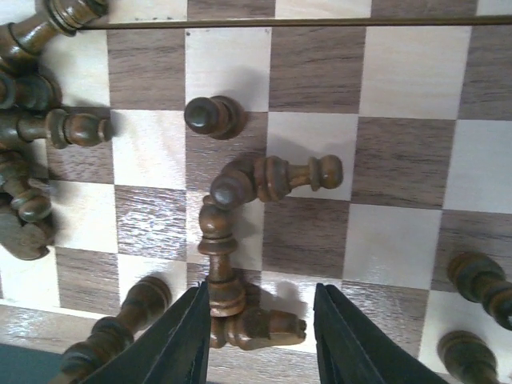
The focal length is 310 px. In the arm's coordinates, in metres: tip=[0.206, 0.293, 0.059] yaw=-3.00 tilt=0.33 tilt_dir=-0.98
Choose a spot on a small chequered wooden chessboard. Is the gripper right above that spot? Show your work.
Small chequered wooden chessboard: at (410, 103)
Going straight down, the gripper lands at: (271, 269)
Error right in the picture ≈ 0.046 m
Error up in the picture ≈ 0.060 m
Picture right, in the arm's axes = (cos(yaw), sin(yaw)) = (cos(-3.00), sin(-3.00)) = (-0.990, -0.141)
Picture up, in the arm's axes = (-sin(yaw), cos(yaw)) = (0.141, -0.990)
Move = error right × picture right + error up × picture up = 0.046 × (-0.990, -0.141) + 0.060 × (0.141, -0.990) = (-0.037, -0.066) m
Goal = tip + move = (0.206, 0.293) + (-0.037, -0.066) = (0.169, 0.227) m
Distance to move = √((-0.037)² + (-0.066)²) = 0.076 m
Lined up (within 0.02 m)? 0.076 ≥ 0.02, so no
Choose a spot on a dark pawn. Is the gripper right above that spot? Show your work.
Dark pawn: at (468, 359)
Going straight down, the gripper lands at: (271, 269)
Error right in the picture ≈ 0.067 m
Error up in the picture ≈ -0.024 m
Picture right, in the arm's axes = (cos(yaw), sin(yaw)) = (cos(-3.00), sin(-3.00)) = (-0.990, -0.141)
Picture up, in the arm's axes = (-sin(yaw), cos(yaw)) = (0.141, -0.990)
Move = error right × picture right + error up × picture up = 0.067 × (-0.990, -0.141) + (-0.024) × (0.141, -0.990) = (-0.070, 0.014) m
Goal = tip + move = (0.206, 0.293) + (-0.070, 0.014) = (0.136, 0.307) m
Distance to move = √((-0.070)² + 0.014²) = 0.071 m
Lined up (within 0.02 m)? 0.071 ≥ 0.02, so no
